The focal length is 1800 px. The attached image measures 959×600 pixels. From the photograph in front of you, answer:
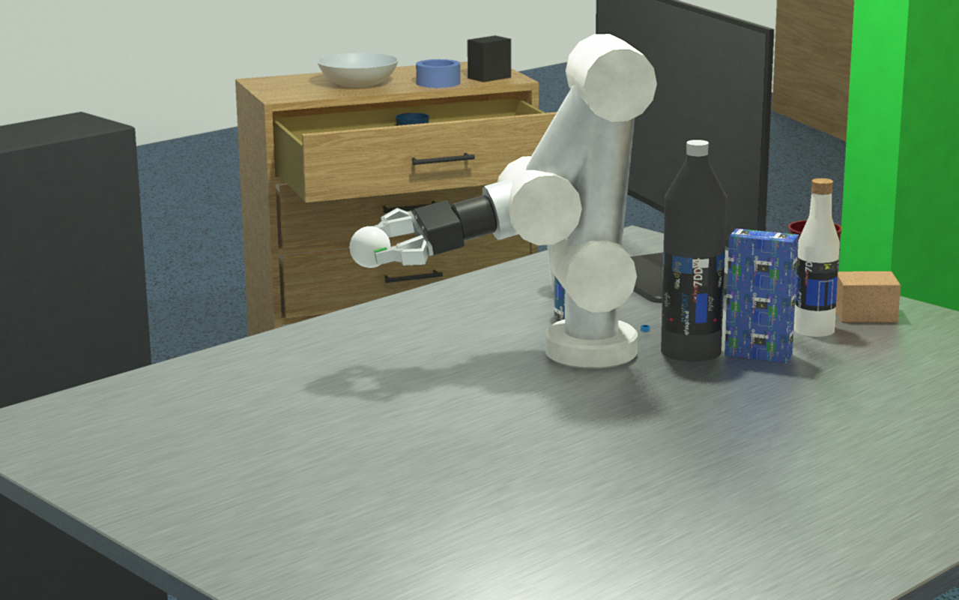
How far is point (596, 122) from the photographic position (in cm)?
247.6

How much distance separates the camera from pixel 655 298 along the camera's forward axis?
2835mm

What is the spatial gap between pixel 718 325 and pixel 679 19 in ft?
1.705

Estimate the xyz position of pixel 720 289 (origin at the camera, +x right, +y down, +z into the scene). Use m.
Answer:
(0.344, -0.014, 2.568)

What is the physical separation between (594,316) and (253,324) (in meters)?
2.002

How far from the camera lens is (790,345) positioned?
2582mm

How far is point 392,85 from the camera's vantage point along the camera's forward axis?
13.829 feet

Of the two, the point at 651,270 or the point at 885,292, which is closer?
the point at 885,292

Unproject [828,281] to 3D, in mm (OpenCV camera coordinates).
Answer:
(514, -27, 2655)

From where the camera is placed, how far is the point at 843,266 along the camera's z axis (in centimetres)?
397.1

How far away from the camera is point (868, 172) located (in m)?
3.865

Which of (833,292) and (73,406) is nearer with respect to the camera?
(73,406)

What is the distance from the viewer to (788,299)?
2.543 metres

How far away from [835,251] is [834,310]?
94 millimetres

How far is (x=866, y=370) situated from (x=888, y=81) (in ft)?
4.563

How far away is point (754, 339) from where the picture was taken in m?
2.580

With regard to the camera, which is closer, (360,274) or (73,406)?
(73,406)
